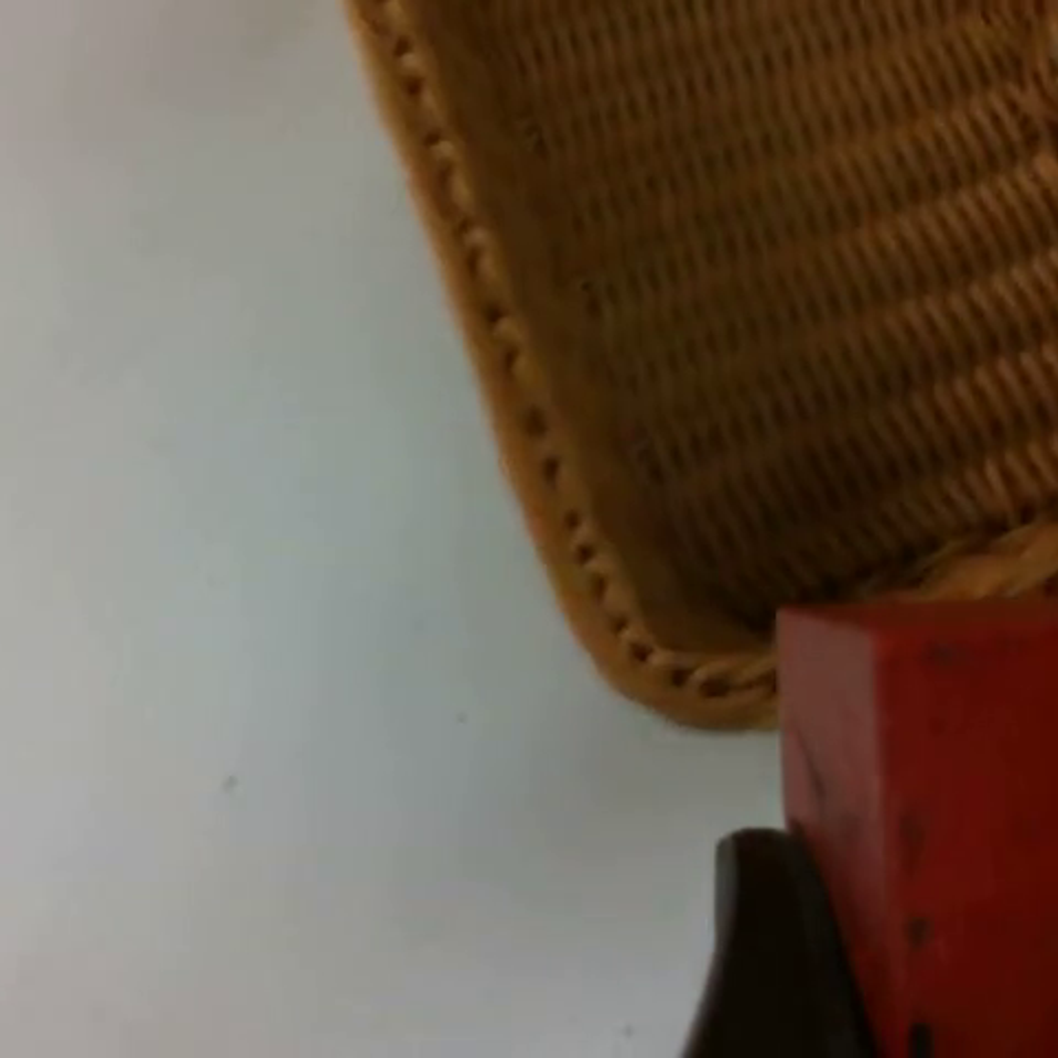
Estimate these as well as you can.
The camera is 12.2 inches above the work surface.
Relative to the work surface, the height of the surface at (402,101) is 2.4 inches.
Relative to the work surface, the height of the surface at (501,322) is 2.5 inches.
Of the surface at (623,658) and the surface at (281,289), the surface at (623,658) is higher.
